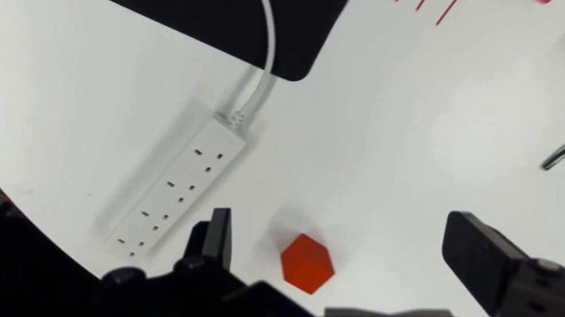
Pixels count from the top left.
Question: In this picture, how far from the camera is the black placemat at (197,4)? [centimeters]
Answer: 38.7 cm

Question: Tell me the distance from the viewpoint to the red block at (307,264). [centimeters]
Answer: 50.1 cm

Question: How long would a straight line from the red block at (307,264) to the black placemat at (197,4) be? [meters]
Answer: 0.329 m

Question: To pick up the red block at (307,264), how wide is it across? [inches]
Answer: 2.7 in

